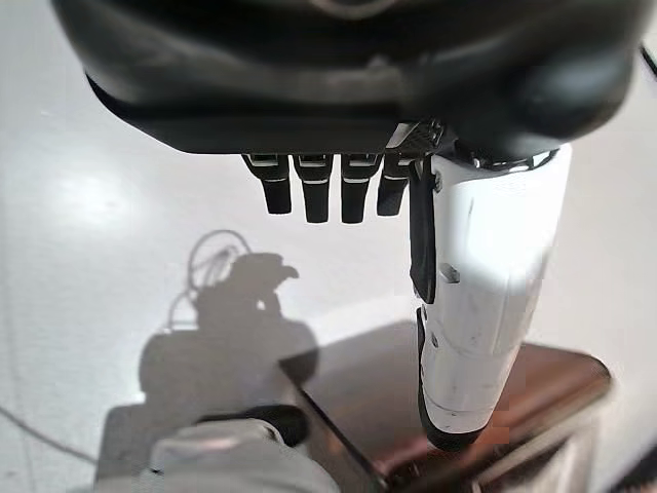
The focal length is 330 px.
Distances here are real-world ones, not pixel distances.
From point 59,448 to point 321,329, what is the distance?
39.7cm

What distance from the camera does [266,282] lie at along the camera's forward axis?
0.581 metres

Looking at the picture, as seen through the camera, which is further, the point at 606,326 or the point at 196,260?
the point at 606,326

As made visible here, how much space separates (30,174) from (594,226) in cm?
120.2

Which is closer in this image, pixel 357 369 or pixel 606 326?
pixel 357 369

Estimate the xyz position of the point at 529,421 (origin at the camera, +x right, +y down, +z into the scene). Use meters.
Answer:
(0.156, 0.146, 0.272)

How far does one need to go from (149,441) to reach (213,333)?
0.166m

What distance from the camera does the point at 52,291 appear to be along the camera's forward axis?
48.4cm

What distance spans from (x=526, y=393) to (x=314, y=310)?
0.368 metres

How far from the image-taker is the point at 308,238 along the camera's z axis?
0.623 meters

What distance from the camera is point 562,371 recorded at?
0.313 meters

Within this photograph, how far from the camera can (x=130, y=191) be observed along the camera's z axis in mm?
545

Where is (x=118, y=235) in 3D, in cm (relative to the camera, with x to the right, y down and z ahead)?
(-34.3, -1.1, 52.5)

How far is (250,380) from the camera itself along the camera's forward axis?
1.775 ft

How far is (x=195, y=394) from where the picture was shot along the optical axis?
51.2 centimetres

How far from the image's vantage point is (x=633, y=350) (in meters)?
0.833

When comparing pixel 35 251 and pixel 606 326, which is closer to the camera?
pixel 35 251

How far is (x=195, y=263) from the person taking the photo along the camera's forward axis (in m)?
0.552

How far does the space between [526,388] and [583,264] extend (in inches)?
27.59

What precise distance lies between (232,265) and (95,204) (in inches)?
8.94

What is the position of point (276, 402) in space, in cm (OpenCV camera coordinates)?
(-9.9, 25.9, 54.5)
